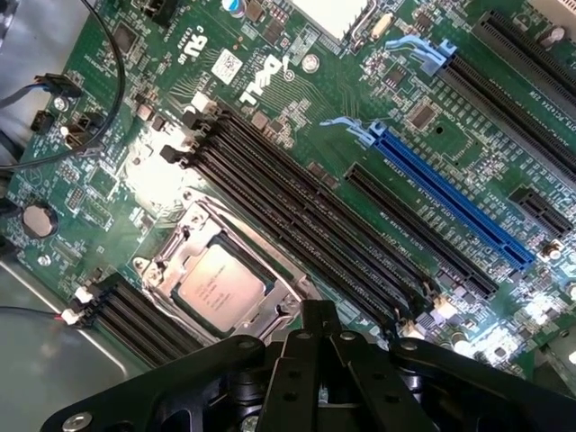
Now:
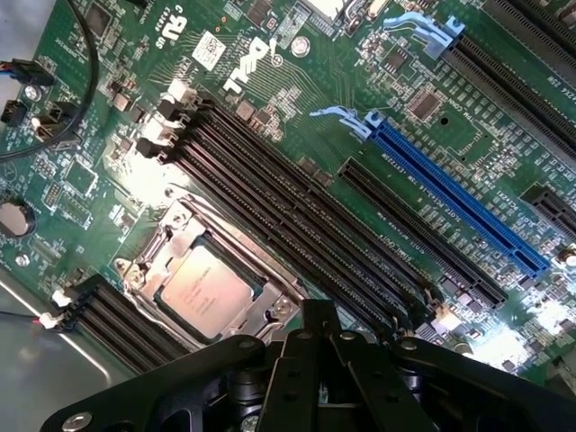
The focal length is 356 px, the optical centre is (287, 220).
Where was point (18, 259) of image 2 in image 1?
[40, 259]
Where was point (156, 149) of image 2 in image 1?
[178, 155]
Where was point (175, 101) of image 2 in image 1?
[196, 111]
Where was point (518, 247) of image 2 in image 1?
[507, 243]
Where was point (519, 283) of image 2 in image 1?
[509, 275]
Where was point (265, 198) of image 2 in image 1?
[277, 200]
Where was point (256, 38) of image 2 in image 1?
[271, 55]
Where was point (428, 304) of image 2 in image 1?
[427, 295]
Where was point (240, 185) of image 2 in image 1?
[254, 188]
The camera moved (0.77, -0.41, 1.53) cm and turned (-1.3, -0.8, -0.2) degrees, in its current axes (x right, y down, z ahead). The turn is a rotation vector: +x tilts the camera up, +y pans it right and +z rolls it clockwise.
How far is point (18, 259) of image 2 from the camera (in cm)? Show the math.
Same point in image 1: (40, 259)
Lens distortion: small
Corrected for the turn = (40, 259) rotated by (1.3, 0.8, 0.2) degrees = (48, 250)
Shift in x = 48 − 18 = 30 px
Pixels from centre = 48 − 287 = -239 px
Depth = (focal length × move right − pixels from centre × move ahead) / shift = (356 × 0.77 − (-239) × 1.53) / 30 = (274.12 − (-365.67)) / 30 = 639.79 / 30 = 21.3 cm
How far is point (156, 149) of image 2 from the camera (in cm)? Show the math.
Same point in image 1: (178, 155)
Lens distortion: small
Corrected for the turn = (178, 155) rotated by (1.3, 0.8, 0.2) degrees = (183, 147)
Shift in x = 183 − 156 = 27 px
Pixels from centre = 183 − 287 = -104 px
Depth = (focal length × move right − pixels from centre × move ahead) / shift = (356 × 0.77 − (-104) × 1.53) / 27 = (274.12 − (-159.12)) / 27 = 433.24 / 27 = 16.0 cm
